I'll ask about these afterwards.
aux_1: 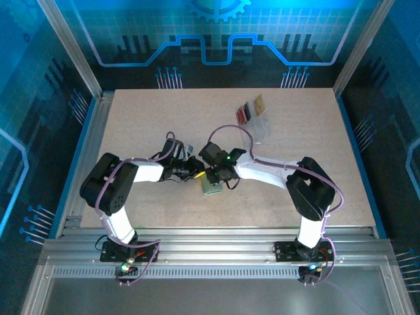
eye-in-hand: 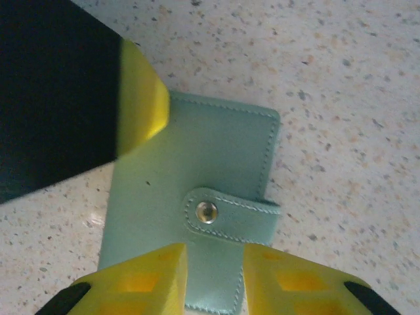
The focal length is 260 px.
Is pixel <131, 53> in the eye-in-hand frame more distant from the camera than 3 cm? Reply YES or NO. YES
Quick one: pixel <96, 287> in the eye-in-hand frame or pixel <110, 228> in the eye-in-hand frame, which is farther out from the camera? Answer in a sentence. Between pixel <110, 228> in the eye-in-hand frame and pixel <96, 287> in the eye-in-hand frame, the greater distance from the camera belongs to pixel <110, 228> in the eye-in-hand frame.
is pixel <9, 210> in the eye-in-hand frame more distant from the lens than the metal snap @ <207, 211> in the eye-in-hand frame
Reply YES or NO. YES
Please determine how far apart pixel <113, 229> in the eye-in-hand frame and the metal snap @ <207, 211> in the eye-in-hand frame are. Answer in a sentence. From pixel <113, 229> in the eye-in-hand frame to the metal snap @ <207, 211> in the eye-in-hand frame it is 5.6 cm.
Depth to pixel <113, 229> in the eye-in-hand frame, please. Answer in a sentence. The estimated depth of pixel <113, 229> in the eye-in-hand frame from the camera is 13.8 cm.
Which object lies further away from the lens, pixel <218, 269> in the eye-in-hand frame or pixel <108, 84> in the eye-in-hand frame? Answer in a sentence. Out of pixel <218, 269> in the eye-in-hand frame and pixel <108, 84> in the eye-in-hand frame, the one further from the camera is pixel <218, 269> in the eye-in-hand frame.
